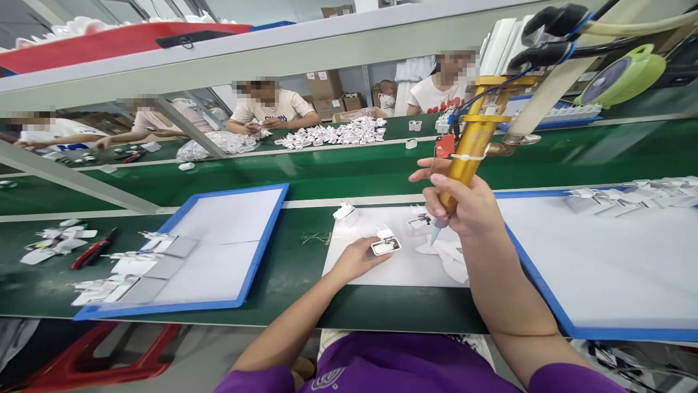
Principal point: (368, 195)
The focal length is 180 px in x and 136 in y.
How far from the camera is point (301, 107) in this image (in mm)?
1069

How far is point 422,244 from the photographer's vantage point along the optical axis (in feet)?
1.305

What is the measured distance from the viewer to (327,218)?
1.657 ft

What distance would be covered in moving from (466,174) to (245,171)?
45.40 inches

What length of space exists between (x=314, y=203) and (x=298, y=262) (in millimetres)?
222

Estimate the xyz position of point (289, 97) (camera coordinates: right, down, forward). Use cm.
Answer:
(-47.1, -77.4, 105.2)

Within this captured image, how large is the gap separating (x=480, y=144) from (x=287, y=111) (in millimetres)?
1268

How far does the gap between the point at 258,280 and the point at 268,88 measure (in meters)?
1.123

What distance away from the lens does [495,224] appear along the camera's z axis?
0.184m

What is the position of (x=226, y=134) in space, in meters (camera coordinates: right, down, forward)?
(-0.843, -0.476, 1.049)

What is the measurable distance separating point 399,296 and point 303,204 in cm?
41.3

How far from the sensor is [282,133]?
1064 millimetres

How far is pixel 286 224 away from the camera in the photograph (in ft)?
1.708

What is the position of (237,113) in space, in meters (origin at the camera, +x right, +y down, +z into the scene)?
(-0.796, -0.662, 1.072)

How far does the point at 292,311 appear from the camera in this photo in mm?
295

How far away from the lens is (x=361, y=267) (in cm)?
33.5

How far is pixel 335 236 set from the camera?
0.449 m

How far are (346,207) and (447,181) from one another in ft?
0.925
